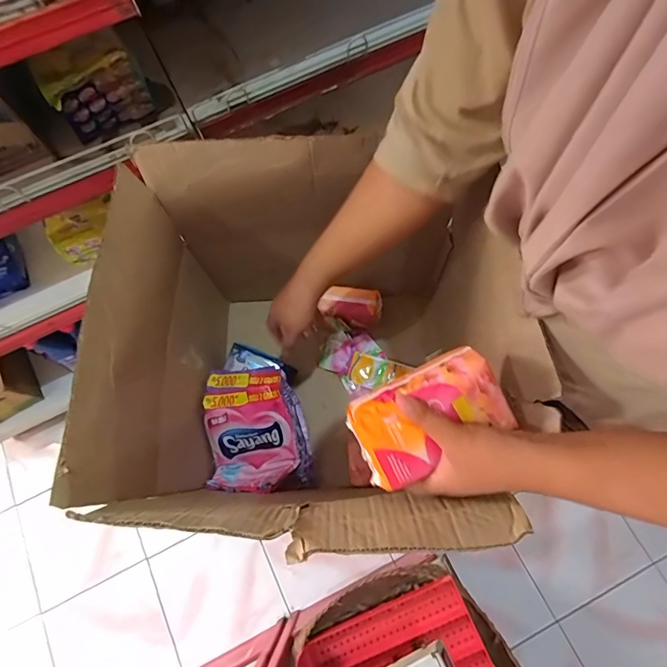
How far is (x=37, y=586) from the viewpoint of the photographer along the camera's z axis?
112.2cm

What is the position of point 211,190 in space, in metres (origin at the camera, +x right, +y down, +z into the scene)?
(-0.155, -0.182, 0.533)

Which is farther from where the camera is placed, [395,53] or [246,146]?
[395,53]

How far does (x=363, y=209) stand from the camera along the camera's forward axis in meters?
0.43

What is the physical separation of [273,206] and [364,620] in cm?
81.2

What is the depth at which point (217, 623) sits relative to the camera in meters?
1.06

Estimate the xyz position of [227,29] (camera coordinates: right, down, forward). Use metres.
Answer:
(-0.215, -0.619, 0.857)

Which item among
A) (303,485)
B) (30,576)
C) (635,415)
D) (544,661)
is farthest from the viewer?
(30,576)

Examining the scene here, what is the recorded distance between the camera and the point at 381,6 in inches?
39.73

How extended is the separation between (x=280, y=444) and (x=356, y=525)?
33.4 centimetres

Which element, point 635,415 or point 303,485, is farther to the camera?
point 303,485

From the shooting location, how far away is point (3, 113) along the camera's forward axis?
2.120 ft

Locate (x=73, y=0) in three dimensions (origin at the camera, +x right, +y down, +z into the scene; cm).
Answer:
(-31.5, -40.2, 50.9)

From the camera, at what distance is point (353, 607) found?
903 mm

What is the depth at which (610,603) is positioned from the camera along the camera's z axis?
3.437 feet

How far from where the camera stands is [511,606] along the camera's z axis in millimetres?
1074

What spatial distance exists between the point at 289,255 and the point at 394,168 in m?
0.29

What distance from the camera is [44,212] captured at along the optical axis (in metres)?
0.73

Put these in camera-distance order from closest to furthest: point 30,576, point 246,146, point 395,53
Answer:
point 246,146
point 395,53
point 30,576

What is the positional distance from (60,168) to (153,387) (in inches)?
17.16

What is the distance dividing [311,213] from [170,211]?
0.623 feet

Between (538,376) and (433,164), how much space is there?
221mm
